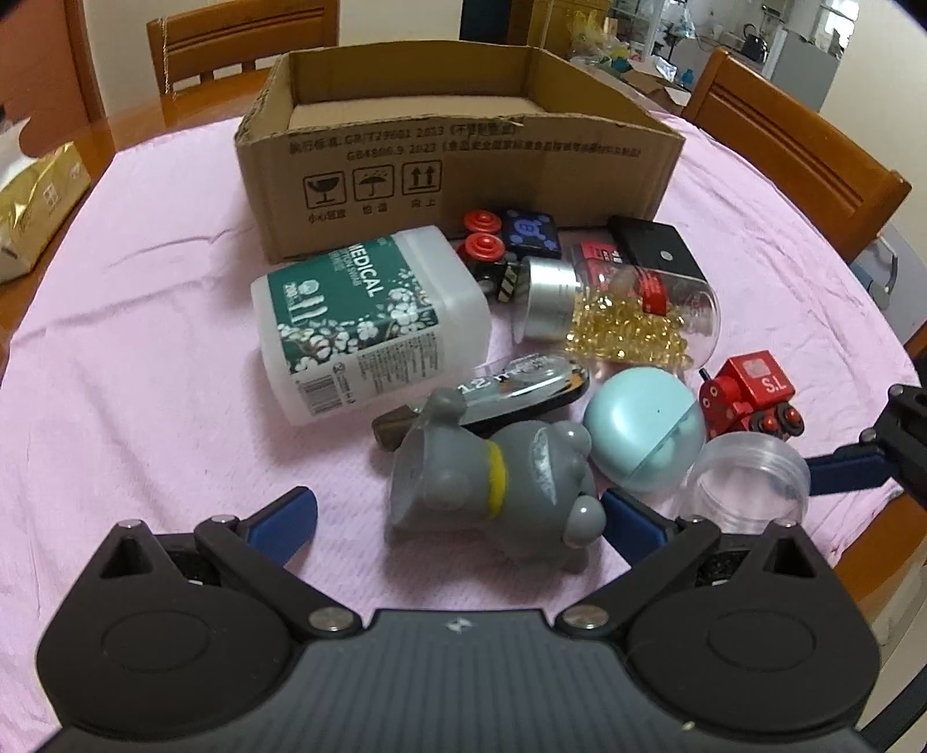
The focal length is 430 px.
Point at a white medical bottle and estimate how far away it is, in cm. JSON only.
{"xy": [371, 325], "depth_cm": 14.3}
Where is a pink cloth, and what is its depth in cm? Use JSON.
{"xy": [145, 377], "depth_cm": 16.8}
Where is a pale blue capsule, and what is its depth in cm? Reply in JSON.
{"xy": [643, 429], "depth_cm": 15.4}
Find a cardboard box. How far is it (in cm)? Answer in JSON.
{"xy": [452, 168], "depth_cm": 19.6}
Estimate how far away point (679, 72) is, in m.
3.111
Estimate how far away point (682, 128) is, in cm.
42.0
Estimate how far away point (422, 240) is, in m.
0.170
